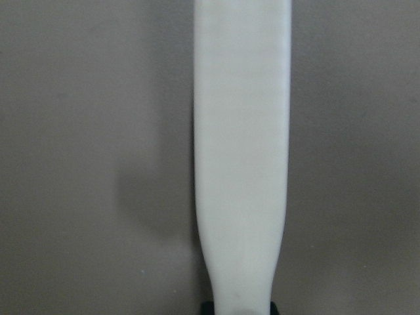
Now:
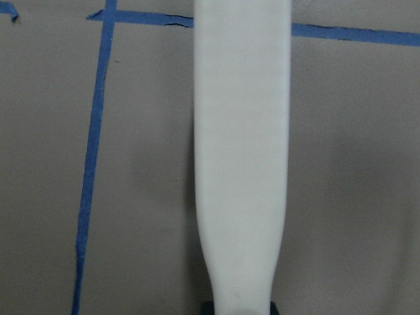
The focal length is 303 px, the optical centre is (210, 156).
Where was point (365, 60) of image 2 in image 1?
out of view
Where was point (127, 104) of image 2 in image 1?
out of view
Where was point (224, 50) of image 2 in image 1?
moved
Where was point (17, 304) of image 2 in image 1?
out of view
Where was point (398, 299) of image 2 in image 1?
hidden
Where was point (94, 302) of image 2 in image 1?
out of view
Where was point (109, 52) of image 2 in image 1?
out of view
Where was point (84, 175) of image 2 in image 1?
out of view
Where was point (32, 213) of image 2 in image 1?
out of view
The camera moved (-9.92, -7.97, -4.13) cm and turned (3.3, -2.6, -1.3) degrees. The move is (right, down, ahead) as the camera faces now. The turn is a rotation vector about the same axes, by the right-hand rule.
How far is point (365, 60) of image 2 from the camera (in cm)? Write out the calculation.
Same point in image 1: out of view, so can't triangulate
Depth ≈ 24.0 cm
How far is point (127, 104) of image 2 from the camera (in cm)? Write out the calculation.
Same point in image 1: out of view, so can't triangulate
Depth ≈ 25.8 cm
